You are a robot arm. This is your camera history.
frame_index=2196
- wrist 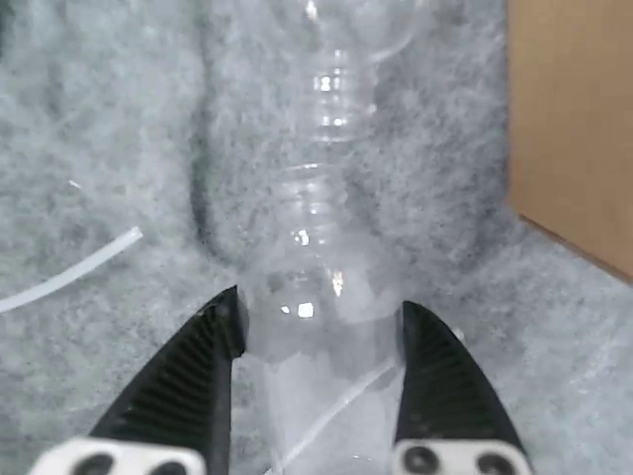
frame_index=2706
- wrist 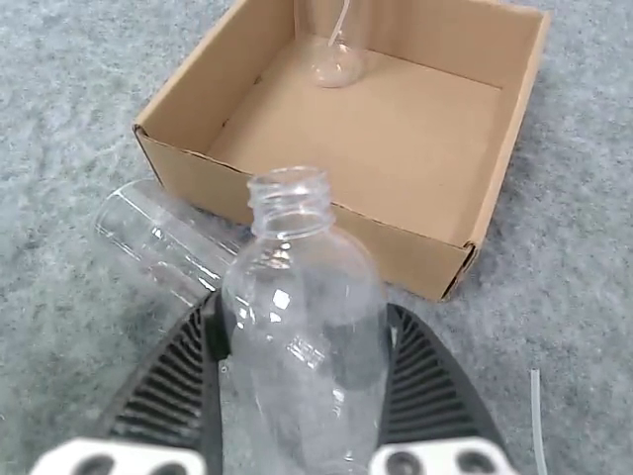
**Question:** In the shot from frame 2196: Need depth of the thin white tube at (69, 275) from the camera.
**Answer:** The distance between the lens and the thin white tube at (69, 275) is 13.1 cm.

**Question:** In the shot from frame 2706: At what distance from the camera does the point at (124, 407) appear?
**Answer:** In camera coordinates, the point at (124, 407) has a depth of 8.6 cm.

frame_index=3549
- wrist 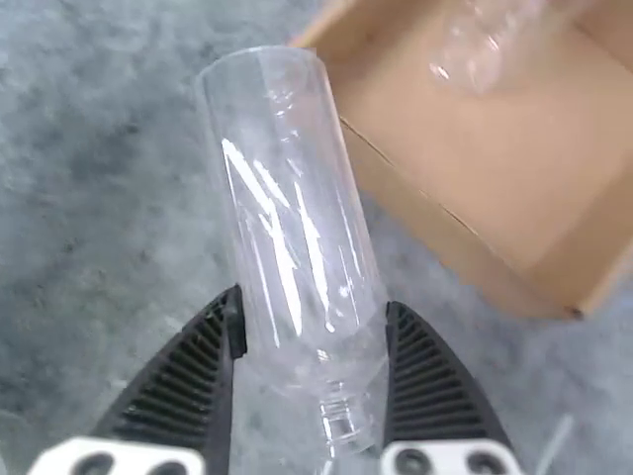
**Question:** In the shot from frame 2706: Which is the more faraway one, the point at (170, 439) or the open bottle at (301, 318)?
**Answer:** Between the point at (170, 439) and the open bottle at (301, 318), the object deeper in the scene is the open bottle at (301, 318).

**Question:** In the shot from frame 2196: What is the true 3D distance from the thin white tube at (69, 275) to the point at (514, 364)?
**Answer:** distance from the thin white tube at (69, 275) to the point at (514, 364) is roughly 15.7 cm

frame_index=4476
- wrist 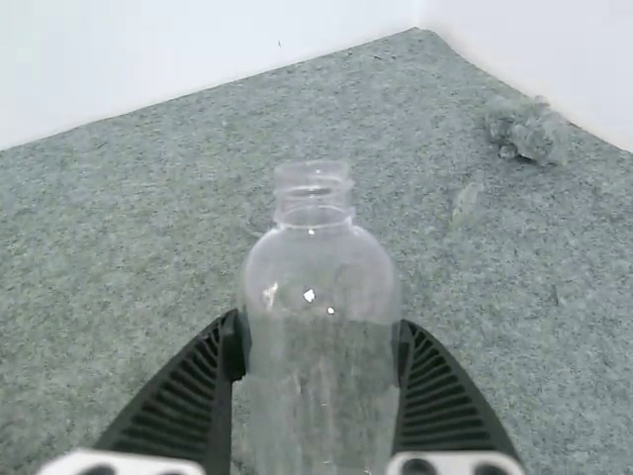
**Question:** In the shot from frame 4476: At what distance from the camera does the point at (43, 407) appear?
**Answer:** The distance between the camera and the point at (43, 407) comes out to 25.3 cm.

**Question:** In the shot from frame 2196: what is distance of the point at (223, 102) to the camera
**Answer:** The point at (223, 102) sits 12.1 cm from the camera.

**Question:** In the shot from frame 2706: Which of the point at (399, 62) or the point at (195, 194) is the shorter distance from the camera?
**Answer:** Comparing how far the point at (399, 62) and the point at (195, 194) are from the camera, the nearer is the point at (195, 194).

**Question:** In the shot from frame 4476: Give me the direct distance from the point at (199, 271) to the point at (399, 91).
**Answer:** The vector from the point at (199, 271) to the point at (399, 91) has a length of 24.7 cm.

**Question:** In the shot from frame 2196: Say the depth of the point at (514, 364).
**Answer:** The point at (514, 364) has a depth from the camera of 17.1 cm.

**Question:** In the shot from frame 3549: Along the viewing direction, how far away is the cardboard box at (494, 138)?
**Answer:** From the lens, the cardboard box at (494, 138) is about 23.0 cm away.

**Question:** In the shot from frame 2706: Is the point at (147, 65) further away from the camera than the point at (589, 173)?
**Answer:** Yes

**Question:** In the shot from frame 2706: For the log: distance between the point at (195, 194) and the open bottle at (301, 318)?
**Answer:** A string stretched from the point at (195, 194) to the open bottle at (301, 318) would measure 13.3 cm.

